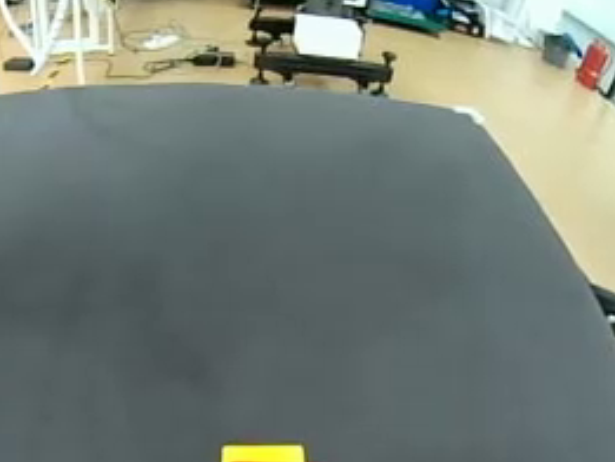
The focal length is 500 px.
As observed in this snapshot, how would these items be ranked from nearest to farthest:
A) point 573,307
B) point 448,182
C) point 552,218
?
1. point 573,307
2. point 448,182
3. point 552,218

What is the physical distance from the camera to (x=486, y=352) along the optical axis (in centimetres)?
33.2

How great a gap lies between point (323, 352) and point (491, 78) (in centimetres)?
325.4

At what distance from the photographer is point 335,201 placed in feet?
1.423

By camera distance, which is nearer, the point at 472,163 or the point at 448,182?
the point at 448,182

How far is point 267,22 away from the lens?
2.720 m

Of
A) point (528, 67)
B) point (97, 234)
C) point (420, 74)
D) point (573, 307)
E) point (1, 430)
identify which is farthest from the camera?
point (528, 67)

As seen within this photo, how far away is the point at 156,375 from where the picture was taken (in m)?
0.278

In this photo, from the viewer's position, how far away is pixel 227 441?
253mm

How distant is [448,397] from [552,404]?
0.083 metres

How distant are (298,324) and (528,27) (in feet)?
15.245

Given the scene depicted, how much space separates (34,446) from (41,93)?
45.7 centimetres

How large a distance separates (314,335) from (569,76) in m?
4.339

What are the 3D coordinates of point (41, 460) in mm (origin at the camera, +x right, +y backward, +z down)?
(-147, -222, 119)

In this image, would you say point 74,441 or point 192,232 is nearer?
point 74,441

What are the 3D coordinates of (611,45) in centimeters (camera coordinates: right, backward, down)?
(264.0, -362.3, -179.8)

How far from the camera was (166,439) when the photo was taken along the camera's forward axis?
0.811 feet

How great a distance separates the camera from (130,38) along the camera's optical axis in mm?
2753

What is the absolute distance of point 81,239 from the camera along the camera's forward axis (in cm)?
35.5

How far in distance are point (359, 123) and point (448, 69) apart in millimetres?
2794

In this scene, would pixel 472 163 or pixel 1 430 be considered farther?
pixel 472 163

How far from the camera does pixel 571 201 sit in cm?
210.9

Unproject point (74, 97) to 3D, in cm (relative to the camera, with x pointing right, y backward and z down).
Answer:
(-26.6, -52.7, -16.8)
